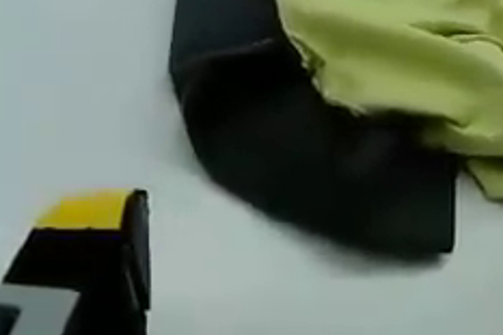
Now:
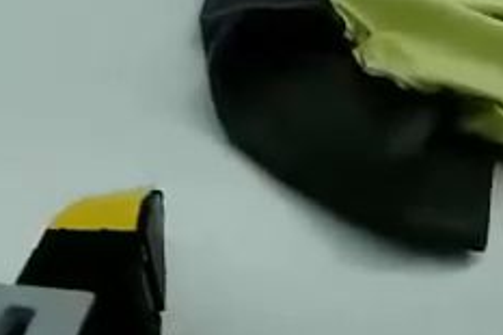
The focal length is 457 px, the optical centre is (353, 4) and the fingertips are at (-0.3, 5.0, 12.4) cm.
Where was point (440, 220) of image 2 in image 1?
[406, 228]
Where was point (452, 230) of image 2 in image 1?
[419, 236]
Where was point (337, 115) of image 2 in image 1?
[301, 142]
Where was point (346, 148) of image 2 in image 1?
[312, 171]
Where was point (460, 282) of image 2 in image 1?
[431, 283]
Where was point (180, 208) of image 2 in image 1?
[164, 234]
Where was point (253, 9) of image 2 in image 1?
[218, 57]
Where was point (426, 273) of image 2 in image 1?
[397, 278]
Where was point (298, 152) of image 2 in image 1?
[272, 179]
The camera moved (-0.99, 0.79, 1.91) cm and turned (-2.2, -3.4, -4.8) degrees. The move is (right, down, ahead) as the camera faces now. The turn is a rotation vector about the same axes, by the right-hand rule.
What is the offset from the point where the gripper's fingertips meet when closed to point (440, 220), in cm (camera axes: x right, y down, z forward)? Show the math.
Match in image 1: (406, 228)
Lens distortion: too large to triangulate
Depth ≈ 16.9 cm
Right of the camera ≈ 3.5 cm
Down from the camera ≈ 8.8 cm
From the fingertips = (right, down, depth) - fingertips = (3.5, 8.8, 16.9) - (-0.3, 5.0, 12.4) = (3.8, 3.8, 4.5) cm
Between the fingers? no
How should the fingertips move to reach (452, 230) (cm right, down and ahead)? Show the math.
Match in image 1: (419, 236)
Lens distortion: too large to triangulate
Depth ≈ 16.7 cm
Right of the camera ≈ 4.0 cm
Down from the camera ≈ 9.2 cm
From the fingertips = (right, down, depth) - fingertips = (4.0, 9.2, 16.7) - (-0.3, 5.0, 12.4) = (4.3, 4.2, 4.3) cm
Between the fingers? no
